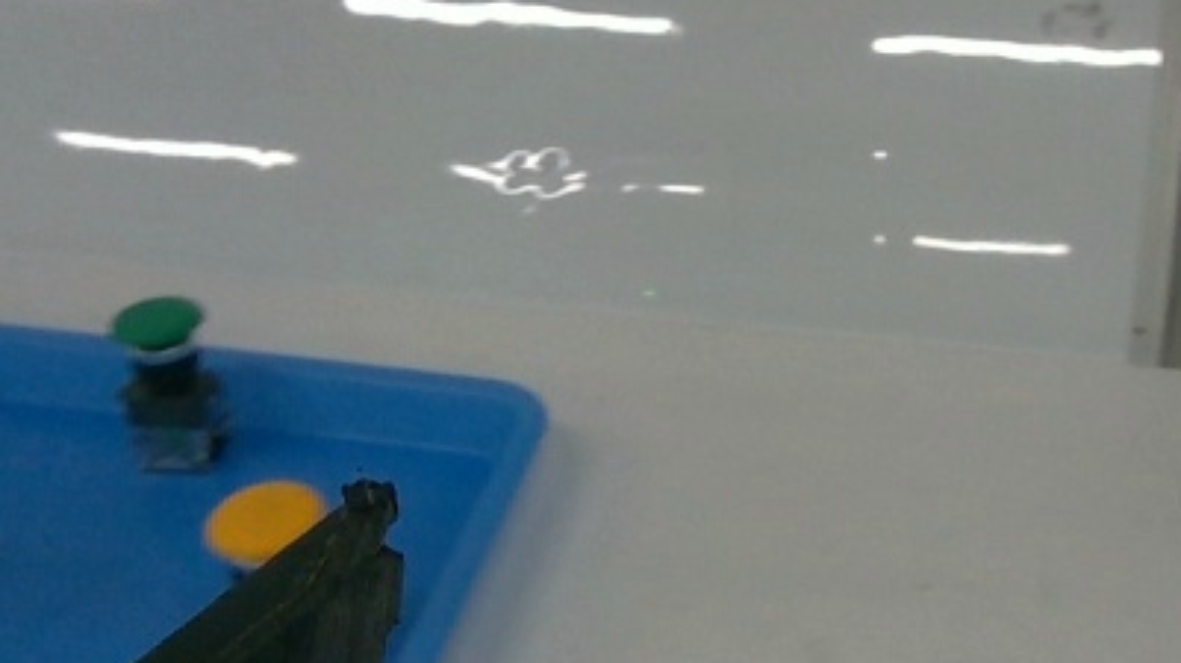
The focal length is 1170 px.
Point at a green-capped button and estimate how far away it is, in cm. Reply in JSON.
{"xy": [151, 325], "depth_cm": 51.0}
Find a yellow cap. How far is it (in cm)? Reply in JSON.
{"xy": [263, 517], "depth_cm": 41.0}
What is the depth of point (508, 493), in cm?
50.1
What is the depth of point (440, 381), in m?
0.569
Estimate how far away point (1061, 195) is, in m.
0.697
